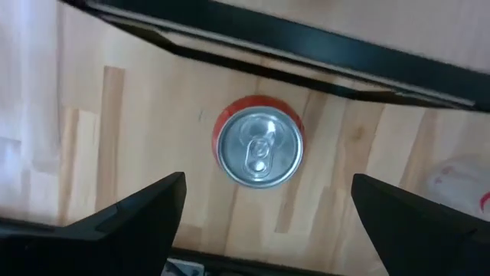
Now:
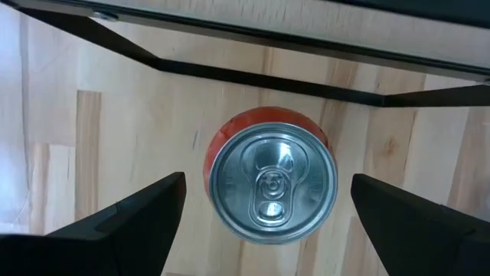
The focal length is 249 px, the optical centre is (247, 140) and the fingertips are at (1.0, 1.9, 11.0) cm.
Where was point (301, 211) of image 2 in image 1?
[278, 168]
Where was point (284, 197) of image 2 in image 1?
[267, 157]
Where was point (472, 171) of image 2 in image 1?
[422, 159]
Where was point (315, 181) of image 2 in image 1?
[289, 149]
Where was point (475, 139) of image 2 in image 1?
[427, 133]
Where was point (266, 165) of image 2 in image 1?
[256, 135]
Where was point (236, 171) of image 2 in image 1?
[235, 139]
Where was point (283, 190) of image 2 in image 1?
[266, 153]
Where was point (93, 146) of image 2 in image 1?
[116, 114]
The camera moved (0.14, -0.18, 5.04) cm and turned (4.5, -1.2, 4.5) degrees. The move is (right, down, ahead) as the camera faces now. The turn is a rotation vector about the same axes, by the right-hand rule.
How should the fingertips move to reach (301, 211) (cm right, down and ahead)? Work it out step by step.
Match in image 1: (278, 168)
Lens distortion: small
Without the rotation = (278, 168) rotated by (-4.5, 1.2, -4.5) degrees = (287, 185)
Shift in y = 185 − 211 = -26 px
Pixels from centre = 185 − 140 = 45 px
Depth = (focal length × move down − pixels from centre × move ahead) / shift = (249 × (-0.18) − 45 × 5.04) / (-26) = (-44.82 − 226.8) / (-26) = -271.62 / (-26) = 10.4 cm
Right of the camera = (x − centre x) × depth / focal length = (301 − 247) × 10.4 / 249 = 2.3 cm
Down from the camera = (y − centre y) × depth / focal length = (211 − 140) × 10.4 / 249 = 3.0 cm
From the fingertips = (right, down, depth) − fingertips = (2.3, 3.0, 10.4) − (1.0, 1.9, 11.0) = (1.3, 1.1, -0.6) cm
Would closing now pinch that exact spot? yes
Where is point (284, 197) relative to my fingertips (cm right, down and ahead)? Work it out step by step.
Match in image 1: (267, 157)
Lens distortion: small
Without the rotation = (267, 157) rotated by (-4.5, 1.2, -4.5) degrees = (275, 175)
Shift in y = 175 − 197 = -22 px
Pixels from centre = 175 − 140 = 35 px
Depth = (focal length × move down − pixels from centre × move ahead) / shift = (249 × (-0.18) − 35 × 5.04) / (-22) = (-44.82 − 176.4) / (-22) = -221.22 / (-22) = 10.1 cm
Right of the camera = (x − centre x) × depth / focal length = (284 − 247) × 10.1 / 249 = 1.5 cm
Down from the camera = (y − centre y) × depth / focal length = (197 − 140) × 10.1 / 249 = 2.3 cm
From the fingertips = (right, down, depth) − fingertips = (1.5, 2.3, 10.1) − (1.0, 1.9, 11.0) = (0.5, 0.4, -0.9) cm
Would closing now pinch that exact spot? yes
